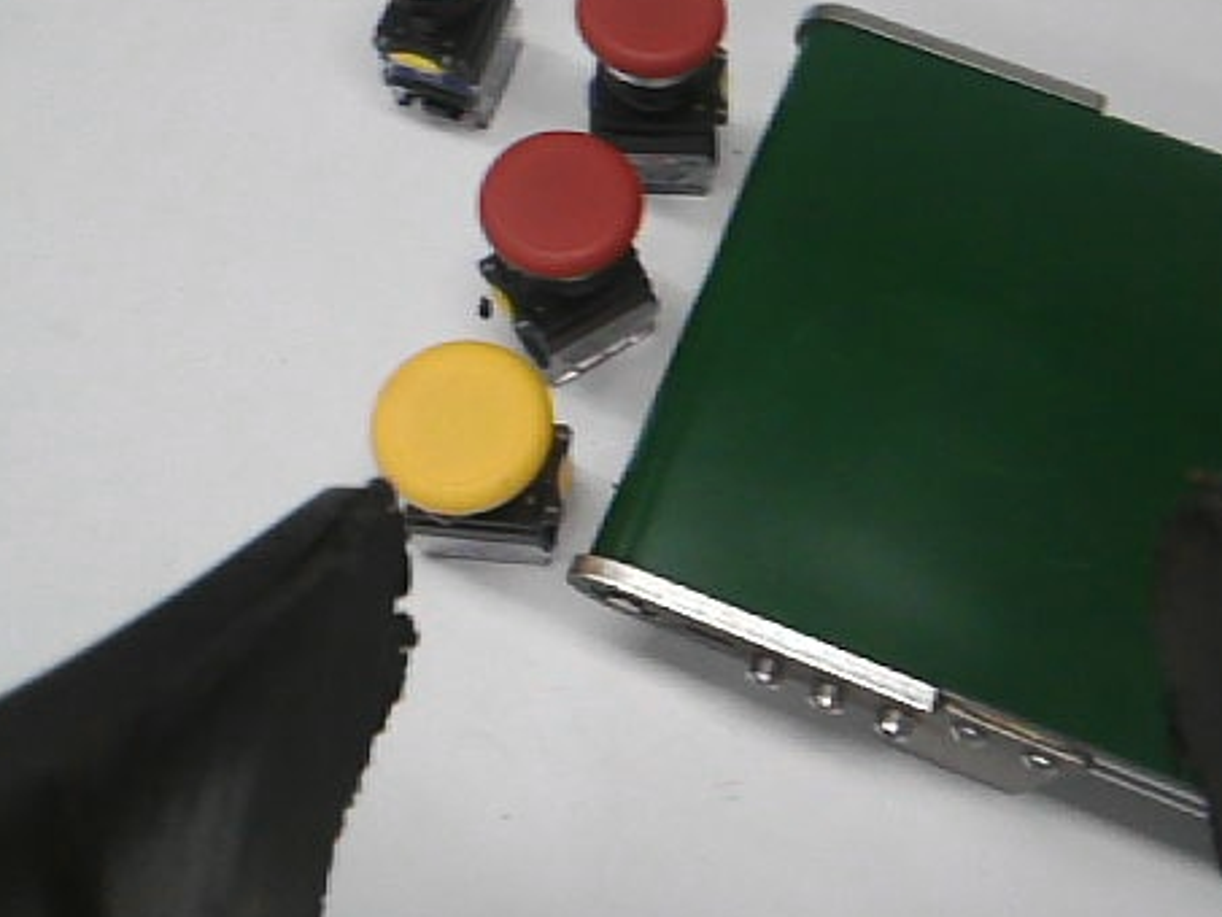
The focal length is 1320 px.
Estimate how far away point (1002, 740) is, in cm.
27.7
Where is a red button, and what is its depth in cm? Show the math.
Position in the image: (562, 198)
Edges: (478, 204), (640, 204)
Span in pixels = 640 - 478 = 162 px
Real span ≈ 3.7 cm
Depth = focal length * real span / span in pixels = 1320 * 3.7 / 162 = 30.1 cm
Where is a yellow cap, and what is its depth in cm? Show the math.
Position in the image: (459, 427)
Edges: (373, 427), (551, 427)
Span in pixels = 551 - 373 = 178 px
Real span ≈ 3.7 cm
Depth = focal length * real span / span in pixels = 1320 * 3.7 / 178 = 27.4 cm
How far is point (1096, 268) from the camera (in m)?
0.32
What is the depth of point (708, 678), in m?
0.34
